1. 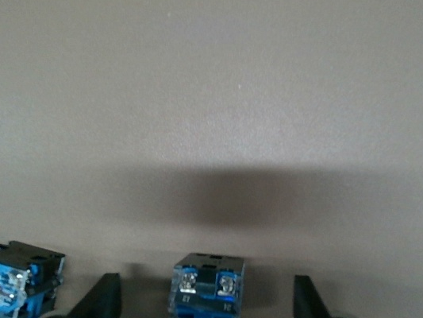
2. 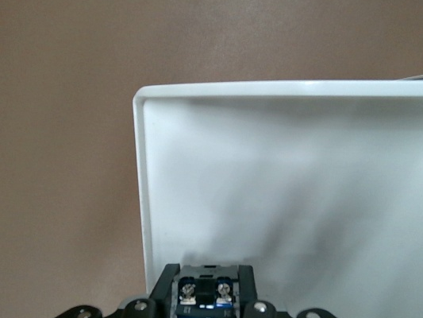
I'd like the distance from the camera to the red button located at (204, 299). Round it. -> 13 cm.
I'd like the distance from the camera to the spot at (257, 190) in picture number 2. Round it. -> 17 cm.
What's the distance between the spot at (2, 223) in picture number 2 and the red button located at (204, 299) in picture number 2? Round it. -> 34 cm.
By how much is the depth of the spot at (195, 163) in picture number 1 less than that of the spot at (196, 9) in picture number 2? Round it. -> 13 cm.
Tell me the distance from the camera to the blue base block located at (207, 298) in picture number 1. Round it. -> 13 cm.
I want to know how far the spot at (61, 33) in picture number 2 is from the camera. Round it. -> 31 cm.
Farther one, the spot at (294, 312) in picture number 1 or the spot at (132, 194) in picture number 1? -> The spot at (132, 194) in picture number 1.
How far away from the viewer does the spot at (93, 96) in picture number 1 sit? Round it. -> 17 cm.
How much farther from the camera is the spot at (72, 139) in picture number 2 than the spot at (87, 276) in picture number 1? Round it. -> 16 cm.
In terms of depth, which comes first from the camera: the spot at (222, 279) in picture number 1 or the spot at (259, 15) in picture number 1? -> The spot at (222, 279) in picture number 1.
